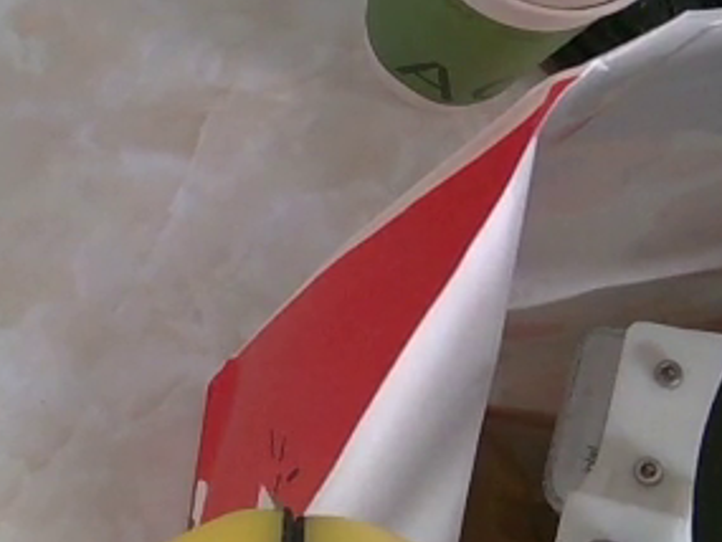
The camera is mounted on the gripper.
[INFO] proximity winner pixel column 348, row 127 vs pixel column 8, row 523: pixel column 8, row 523
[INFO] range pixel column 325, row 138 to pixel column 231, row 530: 30.3 centimeters
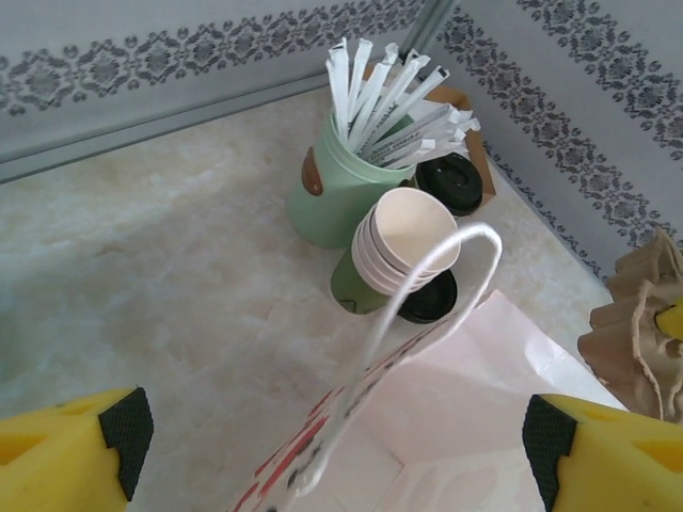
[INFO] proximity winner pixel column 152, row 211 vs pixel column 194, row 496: pixel column 194, row 496
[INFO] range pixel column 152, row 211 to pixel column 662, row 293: 49.7 centimeters
